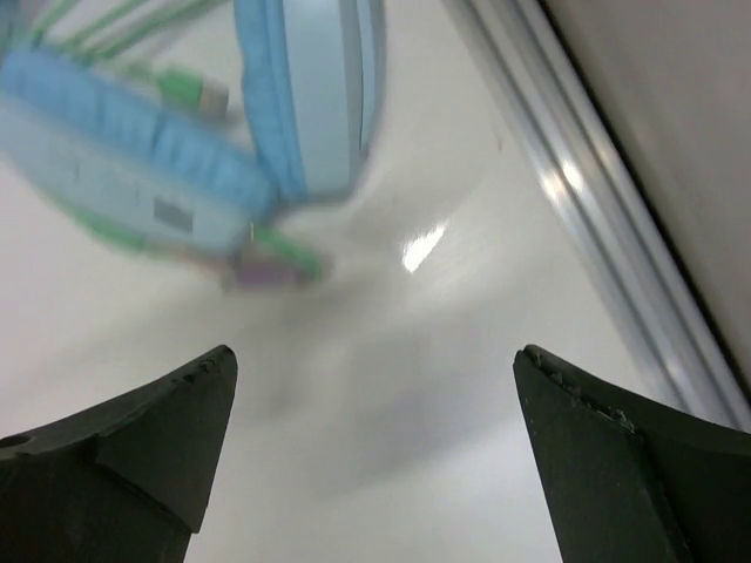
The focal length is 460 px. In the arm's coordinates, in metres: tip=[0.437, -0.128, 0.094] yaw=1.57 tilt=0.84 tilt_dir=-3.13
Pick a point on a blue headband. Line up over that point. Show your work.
Blue headband: at (117, 151)
Where the gripper would land: (378, 326)
Gap right in the picture ≈ -0.088 m
Gap up in the picture ≈ 0.070 m
Picture right, in the arm's axes = (cos(yaw), sin(yaw)) = (cos(1.57), sin(1.57)) = (0.001, 1.000)
Picture up, in the arm's axes = (-sin(yaw), cos(yaw)) = (-1.000, 0.001)
Move = gap right × picture right + gap up × picture up = -0.088 × (0.001, 1.000) + 0.070 × (-1.000, 0.001) = (-0.070, -0.088) m
Target = tip + move = (0.437, -0.128) + (-0.070, -0.088) = (0.367, -0.216) m
Distance to move = √((-0.070)² + (-0.088)²) = 0.112 m
Lined up before moving (within 0.02 m)? 0.112 ≥ 0.02, so no
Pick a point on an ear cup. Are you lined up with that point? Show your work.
Ear cup: at (317, 94)
Where the gripper would land: (378, 326)
Gap right in the picture ≈ -0.023 m
Gap up in the picture ≈ 0.100 m
Picture right, in the arm's axes = (cos(yaw), sin(yaw)) = (cos(1.57), sin(1.57)) = (0.001, 1.000)
Picture up, in the arm's axes = (-sin(yaw), cos(yaw)) = (-1.000, 0.001)
Move = gap right × picture right + gap up × picture up = -0.023 × (0.001, 1.000) + 0.100 × (-1.000, 0.001) = (-0.100, -0.023) m
Target = tip + move = (0.437, -0.128) + (-0.100, -0.023) = (0.337, -0.151) m
Distance to move = √((-0.100)² + (-0.023)²) = 0.103 m
Lined up (within 0.02 m)? 0.103 ≥ 0.02, so no
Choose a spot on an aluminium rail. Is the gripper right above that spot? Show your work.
Aluminium rail: at (587, 199)
Where the gripper would land: (378, 326)
Gap right in the picture ≈ 0.116 m
Gap up in the picture ≈ 0.069 m
Picture right, in the arm's axes = (cos(yaw), sin(yaw)) = (cos(1.57), sin(1.57)) = (0.001, 1.000)
Picture up, in the arm's axes = (-sin(yaw), cos(yaw)) = (-1.000, 0.001)
Move = gap right × picture right + gap up × picture up = 0.116 × (0.001, 1.000) + 0.069 × (-1.000, 0.001) = (-0.069, 0.116) m
Target = tip + move = (0.437, -0.128) + (-0.069, 0.116) = (0.368, -0.012) m
Distance to move = √((-0.069)² + 0.116²) = 0.135 m
Lined up (within 0.02 m)? 0.135 ≥ 0.02, so no
